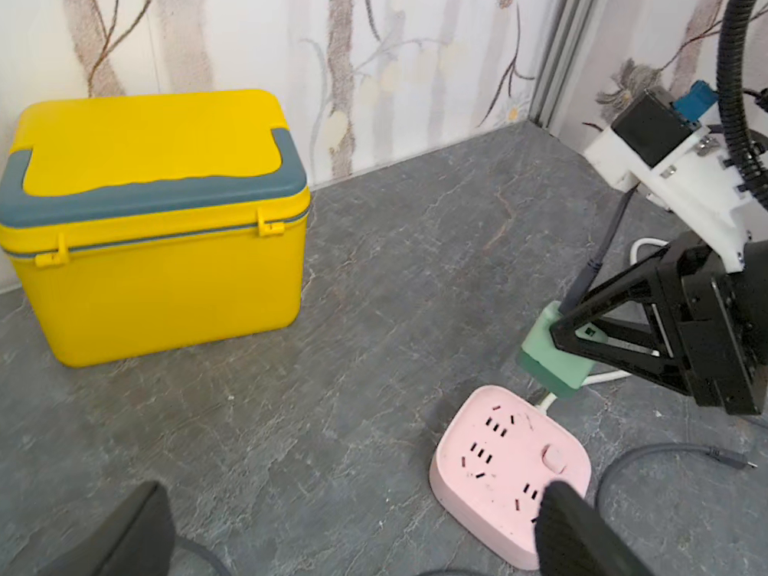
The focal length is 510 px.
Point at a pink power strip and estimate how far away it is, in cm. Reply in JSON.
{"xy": [500, 464], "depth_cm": 36.5}
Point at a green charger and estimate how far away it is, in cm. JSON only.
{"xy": [556, 360], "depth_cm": 32.5}
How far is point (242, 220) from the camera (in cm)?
36.9
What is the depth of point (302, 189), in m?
0.386
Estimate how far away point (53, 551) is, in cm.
32.2
